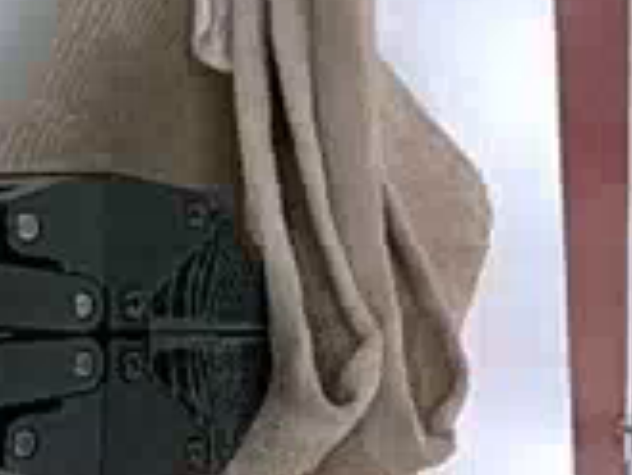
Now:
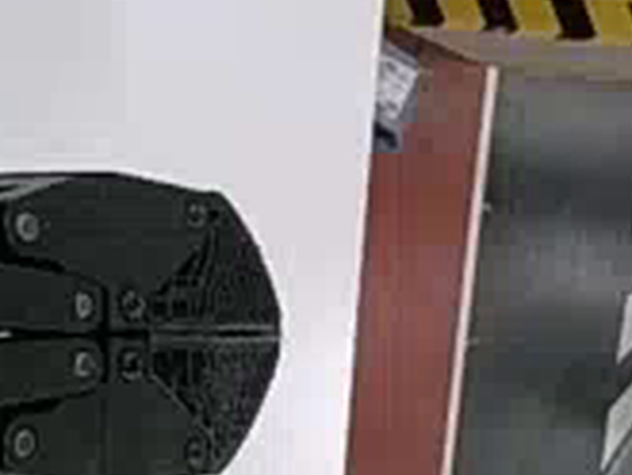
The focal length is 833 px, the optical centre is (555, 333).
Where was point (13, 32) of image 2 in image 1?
out of view
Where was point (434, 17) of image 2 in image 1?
out of view
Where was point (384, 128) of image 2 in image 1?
out of view
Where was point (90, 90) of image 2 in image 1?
out of view
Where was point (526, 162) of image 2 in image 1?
out of view
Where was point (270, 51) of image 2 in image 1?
out of view
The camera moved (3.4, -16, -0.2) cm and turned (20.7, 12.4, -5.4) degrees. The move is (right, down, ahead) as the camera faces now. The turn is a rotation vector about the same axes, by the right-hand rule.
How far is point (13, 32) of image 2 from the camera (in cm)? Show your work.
In image 1: out of view, so can't triangulate
Depth ≈ 23.6 cm
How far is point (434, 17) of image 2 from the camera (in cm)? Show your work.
In image 1: out of view, so can't triangulate
Depth ≈ 202.2 cm
